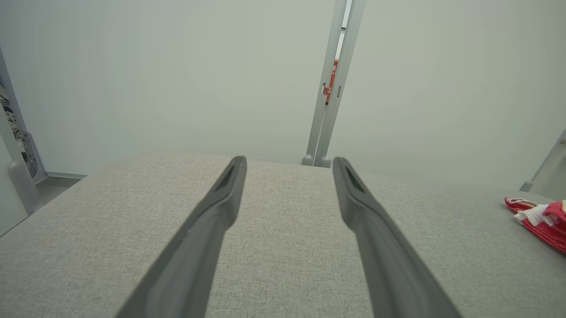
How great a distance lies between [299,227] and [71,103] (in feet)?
2.804

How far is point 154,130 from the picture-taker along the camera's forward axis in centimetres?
73.6

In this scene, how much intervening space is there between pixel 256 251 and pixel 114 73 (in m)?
0.726

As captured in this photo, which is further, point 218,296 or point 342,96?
point 342,96

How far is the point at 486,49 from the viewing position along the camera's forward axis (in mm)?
668

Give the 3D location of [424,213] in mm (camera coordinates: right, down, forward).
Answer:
(233, 107, 354)

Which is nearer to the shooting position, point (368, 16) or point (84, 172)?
point (368, 16)

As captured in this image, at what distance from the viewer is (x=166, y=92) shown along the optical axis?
0.685 meters

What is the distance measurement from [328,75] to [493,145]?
724mm

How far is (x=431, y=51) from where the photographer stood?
2.184 ft

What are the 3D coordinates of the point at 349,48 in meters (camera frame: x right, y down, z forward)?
(0.198, -0.308, 0.654)

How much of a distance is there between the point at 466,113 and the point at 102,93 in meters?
1.240

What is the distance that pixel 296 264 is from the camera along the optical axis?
242 millimetres

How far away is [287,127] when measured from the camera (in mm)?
759

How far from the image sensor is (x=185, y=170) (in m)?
0.392

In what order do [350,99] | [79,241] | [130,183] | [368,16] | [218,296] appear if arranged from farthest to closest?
[350,99]
[368,16]
[130,183]
[79,241]
[218,296]

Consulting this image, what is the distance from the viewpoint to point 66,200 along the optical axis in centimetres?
30.1

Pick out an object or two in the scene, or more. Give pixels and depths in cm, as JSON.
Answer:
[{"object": "orange label", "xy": [330, 84], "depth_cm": 70.2}]
